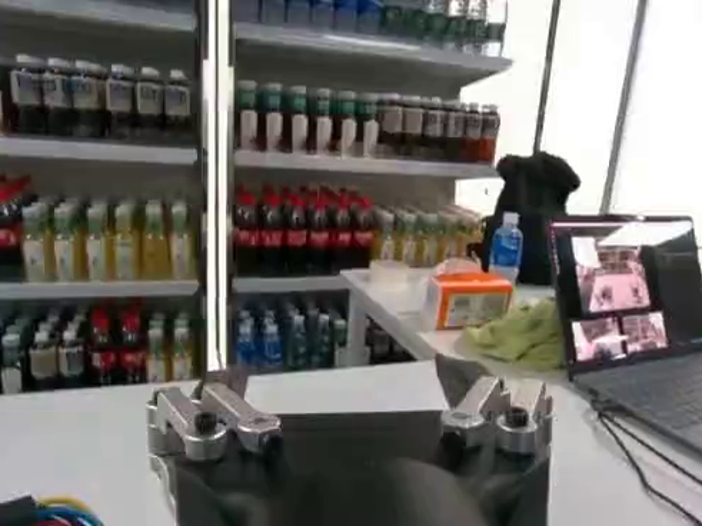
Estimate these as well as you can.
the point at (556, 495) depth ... 0.453 meters
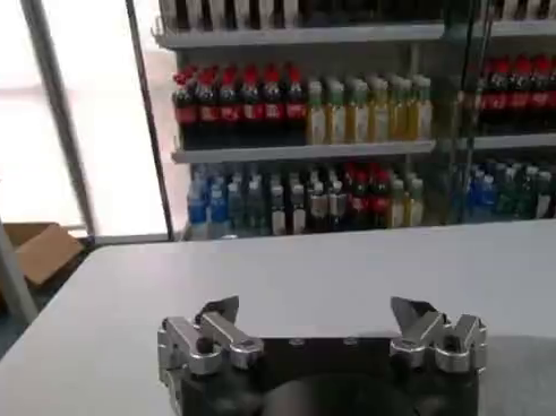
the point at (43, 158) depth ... 1.929 meters
